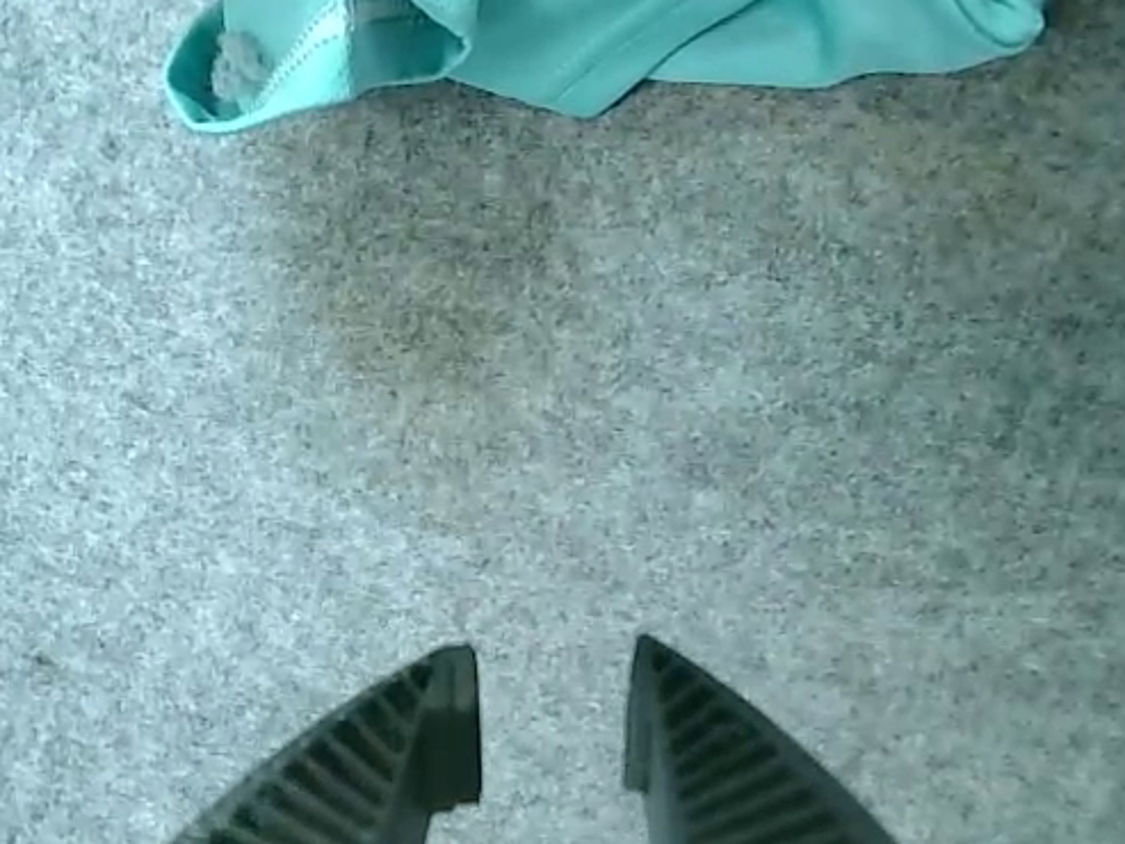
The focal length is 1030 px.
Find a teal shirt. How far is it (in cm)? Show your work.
Position in the image: (608, 23)
Endpoints: (176, 44), (1030, 44)
Size in pixels = 1030 - 176 = 854 px
Real size ≈ 17.0 cm
Depth = focal length × real size / size in pixels = 1030 × 17.0 / 854 = 20.5 cm
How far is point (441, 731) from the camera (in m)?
0.118
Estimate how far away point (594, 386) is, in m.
0.259
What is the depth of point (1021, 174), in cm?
23.5
